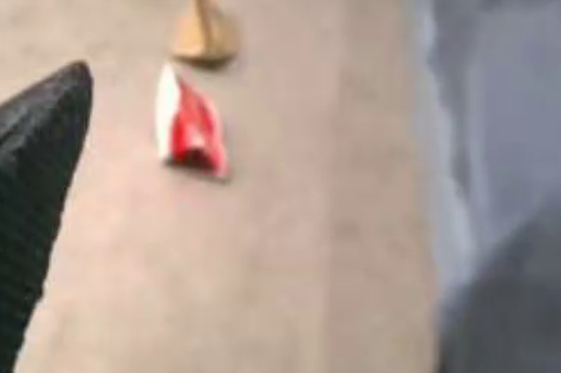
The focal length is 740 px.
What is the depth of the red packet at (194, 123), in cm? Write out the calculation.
True span ≈ 8.2 cm
Edges: (156, 123), (221, 123)
Apparent span = 221 − 156 = 65 px
Distance from the camera = focal length × true span / apparent span = 740 × 8.2 / 65 = 93.4 cm
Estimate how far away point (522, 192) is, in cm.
39.0
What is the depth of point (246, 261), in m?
0.759
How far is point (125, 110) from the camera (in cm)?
101.3
